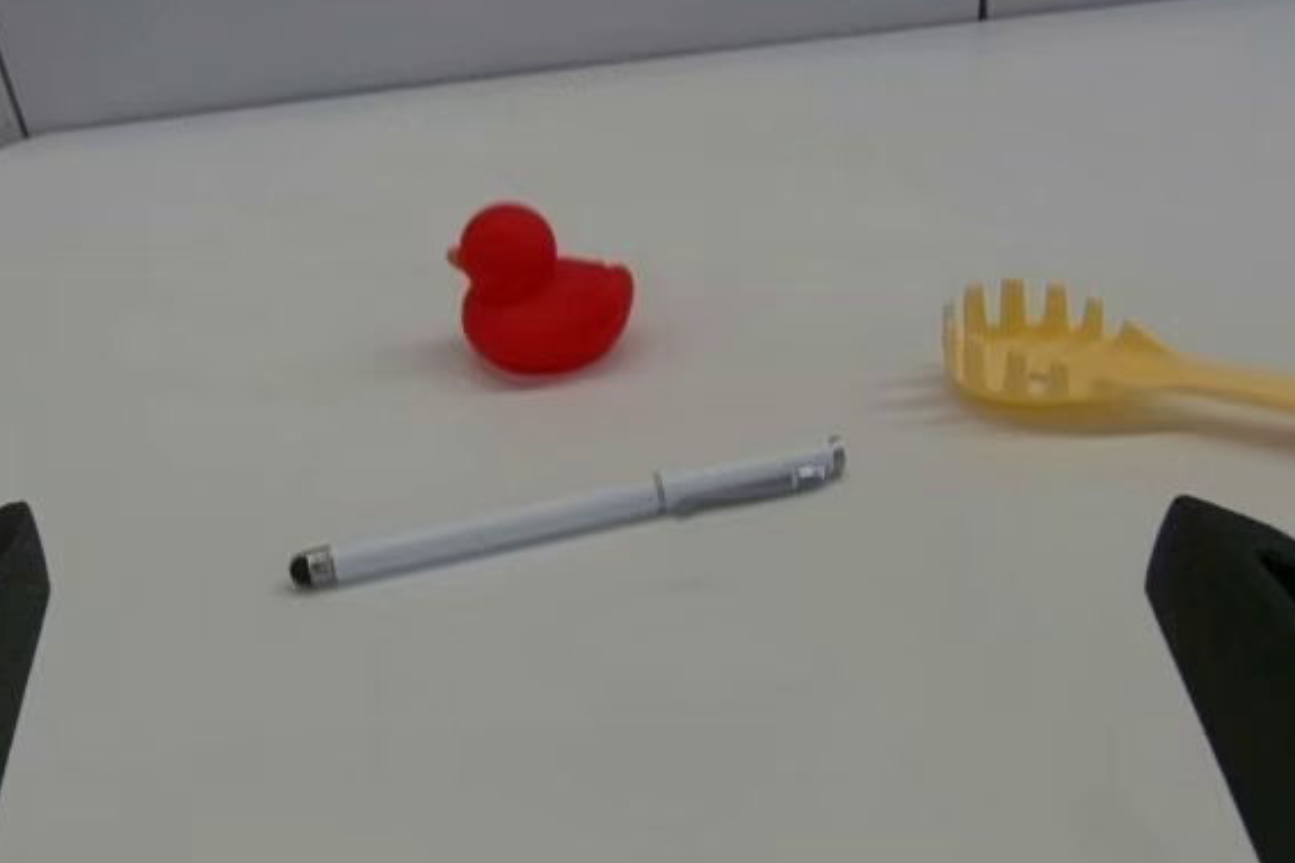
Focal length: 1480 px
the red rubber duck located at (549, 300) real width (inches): 1.4
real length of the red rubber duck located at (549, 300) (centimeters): 5.1
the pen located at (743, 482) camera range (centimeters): 36.5
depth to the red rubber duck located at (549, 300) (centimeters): 41.4
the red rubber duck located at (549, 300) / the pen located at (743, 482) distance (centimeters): 8.8
